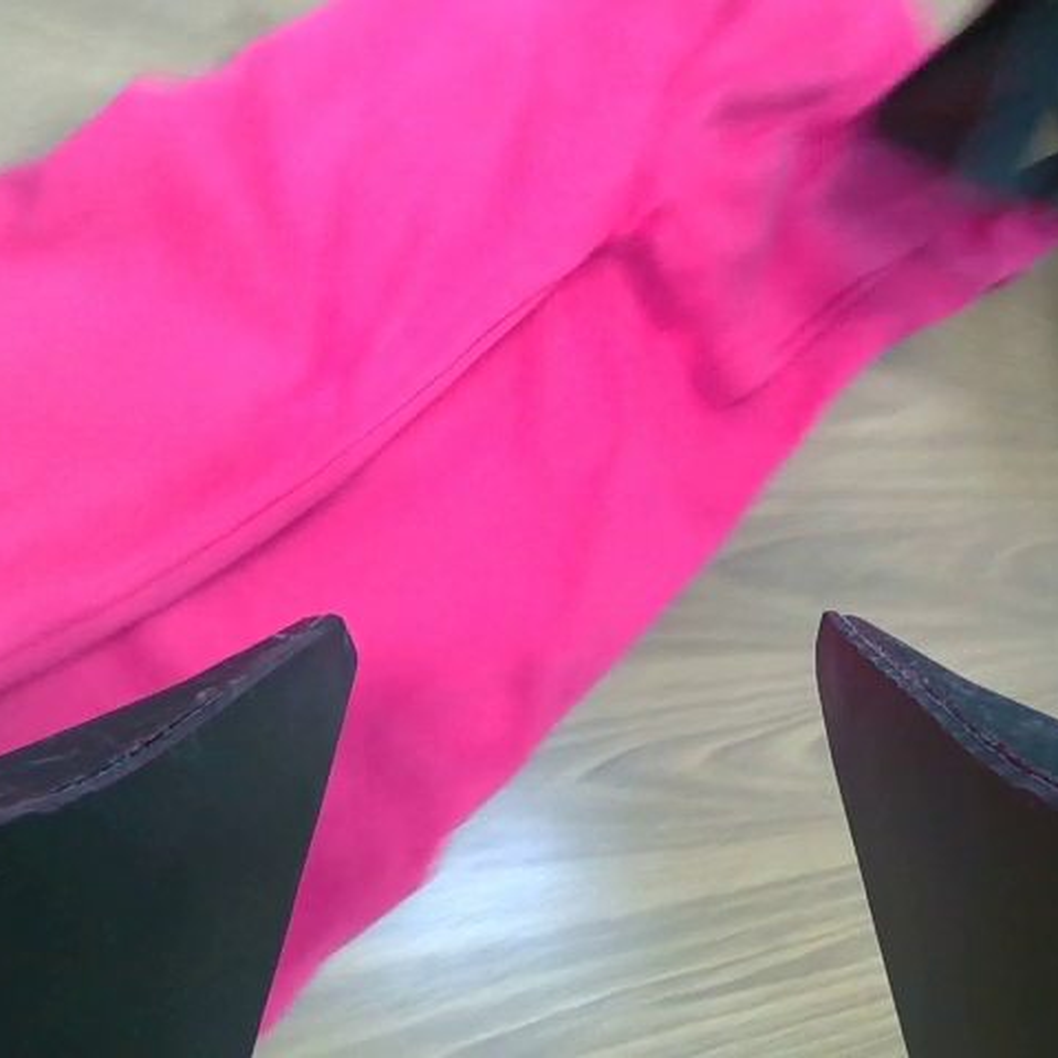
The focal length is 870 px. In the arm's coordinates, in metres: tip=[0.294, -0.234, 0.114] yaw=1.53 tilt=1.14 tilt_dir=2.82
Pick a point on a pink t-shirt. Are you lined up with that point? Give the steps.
Pink t-shirt: pixel (422, 325)
Where the gripper would land if lowered vertically: (410, 656)
Offset right in the picture ≈ -0.001 m
Offset up in the picture ≈ 0.092 m
Picture right, in the arm's axes = (cos(yaw), sin(yaw)) = (cos(1.53), sin(1.53)) = (0.041, 0.999)
Picture up, in the arm's axes = (-sin(yaw), cos(yaw)) = (-0.999, 0.041)
Move = offset right × picture right + offset up × picture up = -0.001 × (0.041, 0.999) + 0.092 × (-0.999, 0.041) = (-0.092, 0.003) m
New position = tip + move = (0.294, -0.234) + (-0.092, 0.003) = (0.202, -0.231) m
Length of the move = √((-0.092)² + 0.003²) = 0.092 m
Lined up (within 0.02 m)? 0.092 ≥ 0.02, so no
